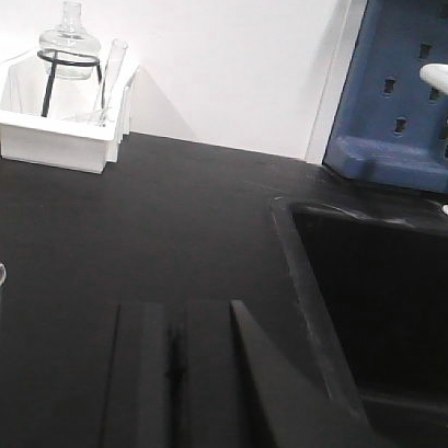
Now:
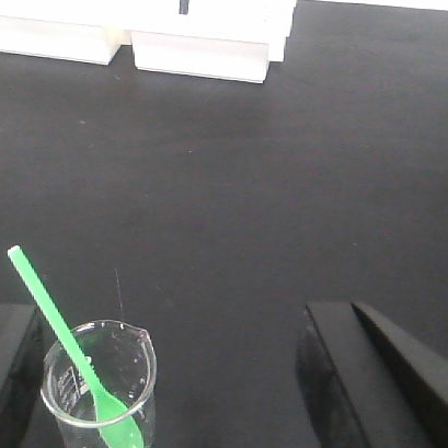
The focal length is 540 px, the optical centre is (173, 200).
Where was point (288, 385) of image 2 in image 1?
[102, 325]
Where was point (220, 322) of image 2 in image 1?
[56, 295]
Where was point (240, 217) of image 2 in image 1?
[76, 243]
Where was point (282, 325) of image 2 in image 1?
[101, 297]
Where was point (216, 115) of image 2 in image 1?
[63, 188]
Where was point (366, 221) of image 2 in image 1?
[166, 249]
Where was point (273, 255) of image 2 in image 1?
[98, 263]
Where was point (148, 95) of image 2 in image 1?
[10, 173]
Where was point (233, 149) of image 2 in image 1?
[75, 207]
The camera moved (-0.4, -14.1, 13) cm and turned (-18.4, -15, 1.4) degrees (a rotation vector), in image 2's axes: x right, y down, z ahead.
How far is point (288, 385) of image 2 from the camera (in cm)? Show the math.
Match in image 1: (102, 325)
Lens distortion: small
Without the rotation = (102, 325) rotated by (18.4, 15, -1.4) degrees = (246, 148)
Shift in y = 148 - 385 = -237 px
Pixels from centre = 148 - 200 = -52 px
Depth = (focal length · move down - pixels from centre · move ahead) / shift = (540 · (-14.1) - (-52) · 13) / (-237) = (-7614 - (-676)) / (-237) = -6938 / (-237) = 29.3 cm
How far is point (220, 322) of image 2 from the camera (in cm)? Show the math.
Match in image 1: (56, 295)
Lens distortion: small
Without the rotation = (56, 295) rotated by (18.4, 15, -1.4) degrees = (201, 120)
Shift in y = 120 - 322 = -202 px
Pixels from centre = 120 - 200 = -80 px
Depth = (focal length · move down - pixels from centre · move ahead) / shift = (540 · (-14.1) - (-80) · 13) / (-202) = (-7614 - (-1040)) / (-202) = -6574 / (-202) = 32.5 cm
